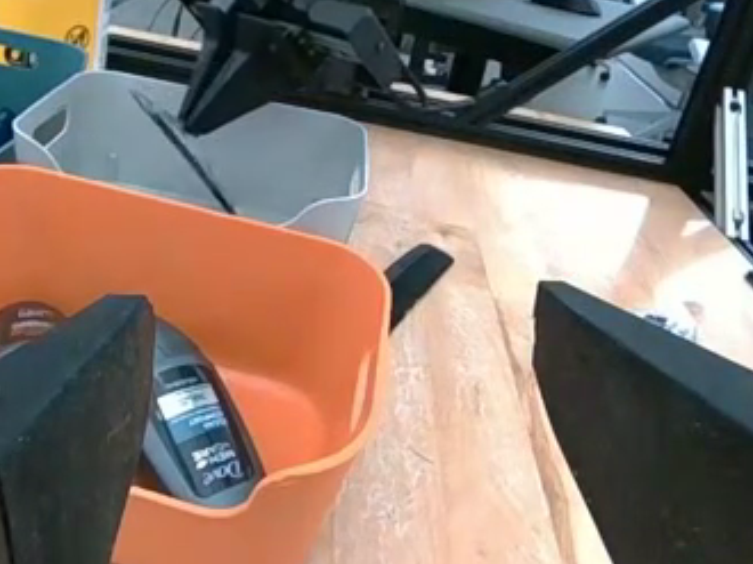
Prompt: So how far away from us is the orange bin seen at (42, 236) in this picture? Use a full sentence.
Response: Seen from the camera, the orange bin lies at a depth of 14.0 inches.

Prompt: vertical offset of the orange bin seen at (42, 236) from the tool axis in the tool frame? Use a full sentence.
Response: For the arm to point straight at the orange bin seen at (42, 236), its up/down shift in the gripper's frame is 3.6 inches down.

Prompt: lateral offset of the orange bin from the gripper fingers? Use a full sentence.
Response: Centering the tool tip on the orange bin calls for a sideways translation of 4.8 inches to the left.

